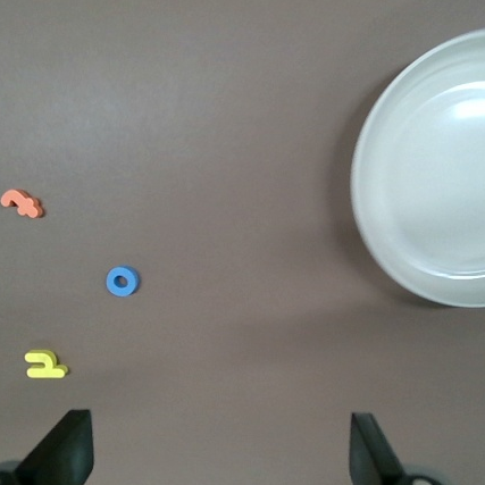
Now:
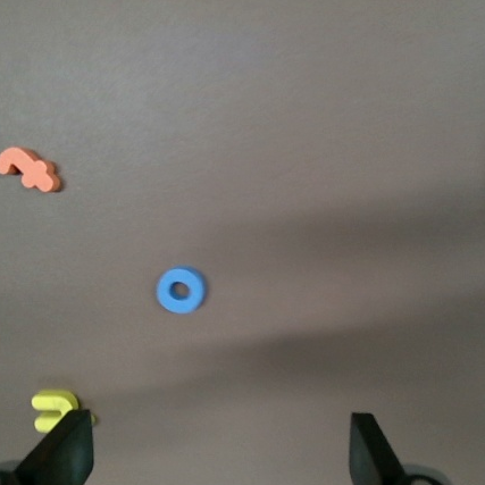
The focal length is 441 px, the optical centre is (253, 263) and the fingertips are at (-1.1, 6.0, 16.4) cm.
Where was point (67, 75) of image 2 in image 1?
[47, 143]
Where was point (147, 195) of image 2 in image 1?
[99, 220]
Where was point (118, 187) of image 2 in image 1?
[80, 214]
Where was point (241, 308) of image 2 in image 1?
[162, 293]
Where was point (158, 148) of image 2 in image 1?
[106, 189]
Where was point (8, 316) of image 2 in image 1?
[9, 299]
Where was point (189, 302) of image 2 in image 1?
[127, 289]
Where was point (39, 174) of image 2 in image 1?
[28, 206]
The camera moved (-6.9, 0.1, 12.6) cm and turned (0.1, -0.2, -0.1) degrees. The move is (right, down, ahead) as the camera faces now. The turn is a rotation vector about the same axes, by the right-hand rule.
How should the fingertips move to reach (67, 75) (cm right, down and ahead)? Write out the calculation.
Match in image 1: (47, 143)
Lens distortion: small
Corrected for the turn = (47, 143) rotated by (-0.1, 0.2, 0.1) degrees = (49, 144)
Shift in y = 144 - 75 = 69 px
Pixels from centre = 144 - 263 = -119 px
Depth = (focal length * move down - pixels from centre * move ahead) / shift = (441 * 0.1 - (-119) * 12.6) / 69 = (44.1 - (-1499.4)) / 69 = 1543.5 / 69 = 22.4 cm
Right of the camera = (x - centre x) * depth / focal length = (67 - 253) * 22.4 / 441 = -9.4 cm
Down from the camera = (y - centre y) * depth / focal length = (75 - 263) * 22.4 / 441 = -9.5 cm
From the fingertips = (right, down, depth) - fingertips = (-9.4, -9.5, 22.4) - (-1.1, 6.0, 16.4) = (-8.3, -15.5, 6.0) cm
Between the fingers? no
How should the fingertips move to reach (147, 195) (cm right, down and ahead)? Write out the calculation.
Match in image 1: (99, 220)
Lens distortion: small
Corrected for the turn = (99, 220) rotated by (-0.1, 0.2, 0.1) degrees = (101, 221)
Shift in x = 101 - 147 = -46 px
Pixels from centre = 101 - 253 = -152 px
Depth = (focal length * move right - pixels from centre * move ahead) / shift = (441 * (-6.9) - (-152) * 12.6) / (-46) = (-3042.9 - (-1915.2)) / (-46) = -1127.7 / (-46) = 24.5 cm
Right of the camera = (x - centre x) * depth / focal length = (147 - 253) * 24.5 / 441 = -5.9 cm
Down from the camera = (y - centre y) * depth / focal length = (195 - 263) * 24.5 / 441 = -3.8 cm
From the fingertips = (right, down, depth) - fingertips = (-5.9, -3.8, 24.5) - (-1.1, 6.0, 16.4) = (-4.8, -9.8, 8.1) cm
Between the fingers? no
